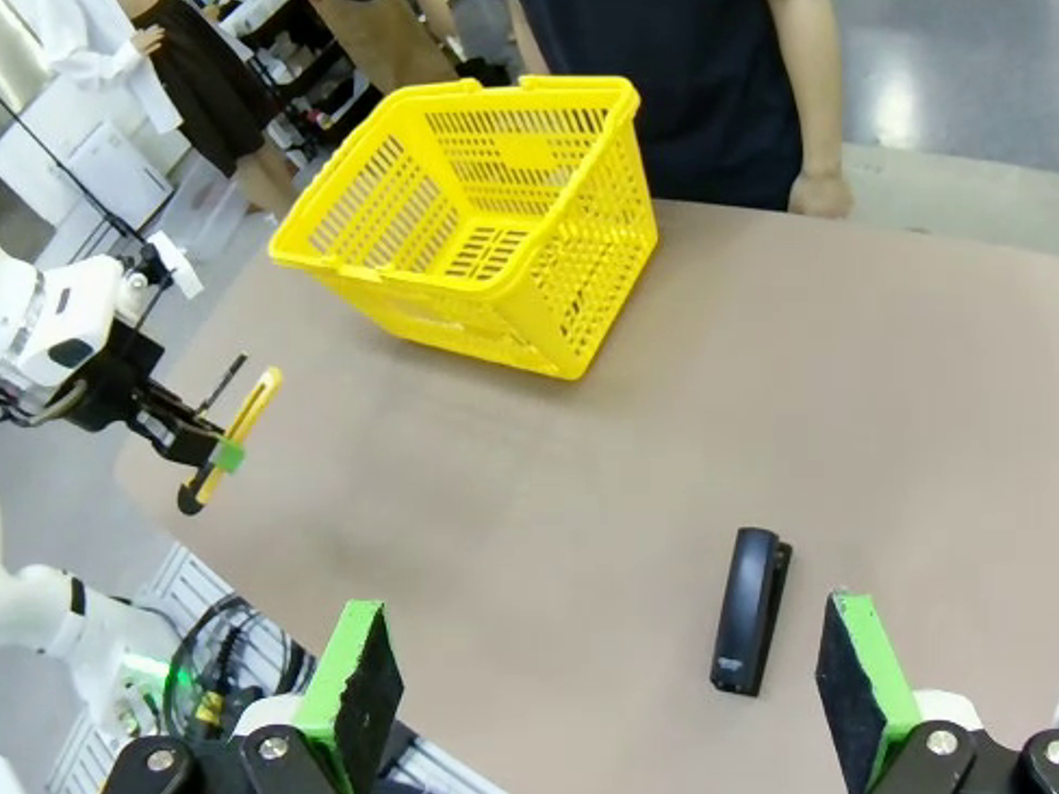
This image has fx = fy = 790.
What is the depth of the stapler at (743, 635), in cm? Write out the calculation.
True span ~ 11.8 cm
Endpoints: (731, 693), (766, 530)
Span in pixels = sqrt((766 - 731)**2 + (693 - 530)**2) = 167 px
Distance = focal length * true span / span in pixels = 790 * 11.8 / 167 = 55.8 cm
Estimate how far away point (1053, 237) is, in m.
1.689
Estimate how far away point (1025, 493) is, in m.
0.529
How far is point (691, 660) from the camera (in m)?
0.566
